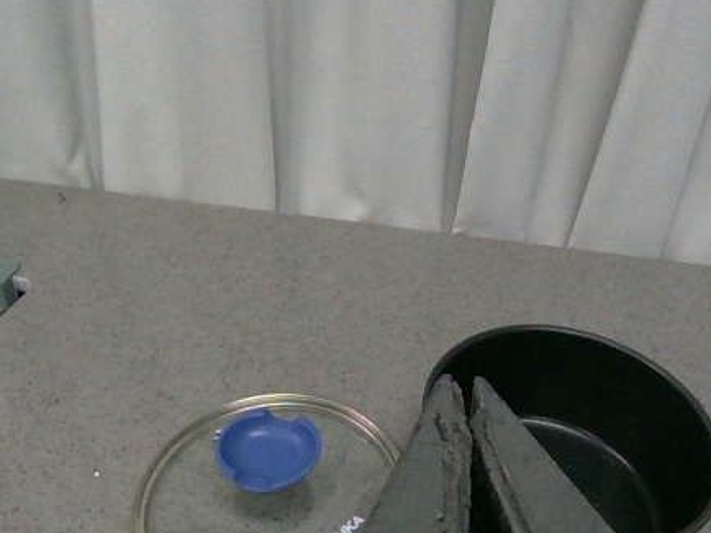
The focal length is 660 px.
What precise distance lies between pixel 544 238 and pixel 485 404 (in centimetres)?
63.8

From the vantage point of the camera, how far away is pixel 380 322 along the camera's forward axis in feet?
1.89

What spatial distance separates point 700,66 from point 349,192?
358mm

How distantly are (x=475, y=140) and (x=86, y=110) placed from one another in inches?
16.78

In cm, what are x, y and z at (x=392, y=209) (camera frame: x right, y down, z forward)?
(4.0, -6.1, 70.5)

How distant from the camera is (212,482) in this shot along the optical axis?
1.392 ft

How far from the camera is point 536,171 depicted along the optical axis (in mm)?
655

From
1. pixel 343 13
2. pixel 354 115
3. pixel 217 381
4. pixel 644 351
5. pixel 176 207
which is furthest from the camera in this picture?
pixel 176 207

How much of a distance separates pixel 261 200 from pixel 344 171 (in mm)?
102

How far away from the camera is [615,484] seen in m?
0.42

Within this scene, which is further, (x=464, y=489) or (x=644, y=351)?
(x=644, y=351)

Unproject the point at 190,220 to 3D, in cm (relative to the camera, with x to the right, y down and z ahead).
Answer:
(-17.5, -4.9, 71.2)

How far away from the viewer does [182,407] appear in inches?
19.07

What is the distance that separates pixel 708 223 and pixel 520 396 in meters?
0.35

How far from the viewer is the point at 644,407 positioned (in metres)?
0.41

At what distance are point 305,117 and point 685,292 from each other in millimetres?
423

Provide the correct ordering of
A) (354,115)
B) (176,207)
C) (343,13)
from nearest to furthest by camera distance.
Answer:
(343,13)
(354,115)
(176,207)

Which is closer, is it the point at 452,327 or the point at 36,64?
the point at 452,327

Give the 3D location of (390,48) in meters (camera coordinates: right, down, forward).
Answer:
(0.033, -0.202, 0.609)

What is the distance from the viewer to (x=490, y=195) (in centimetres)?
67.0

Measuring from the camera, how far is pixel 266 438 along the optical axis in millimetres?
394

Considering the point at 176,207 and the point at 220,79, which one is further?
the point at 176,207

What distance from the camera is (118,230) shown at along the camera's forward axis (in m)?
0.69
